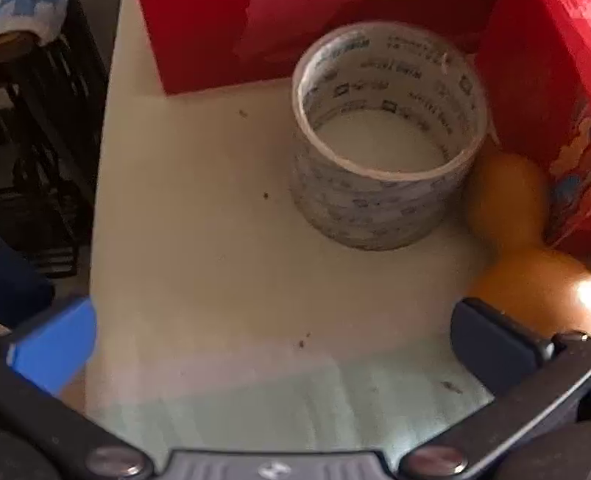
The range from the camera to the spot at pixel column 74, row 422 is 0.07 m.
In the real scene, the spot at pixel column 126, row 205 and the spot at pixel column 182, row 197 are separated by 0.03 m, point to point.
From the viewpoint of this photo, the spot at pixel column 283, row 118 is 0.28 m away.
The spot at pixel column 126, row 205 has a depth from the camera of 0.26 m.
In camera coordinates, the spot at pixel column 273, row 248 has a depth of 0.25 m.
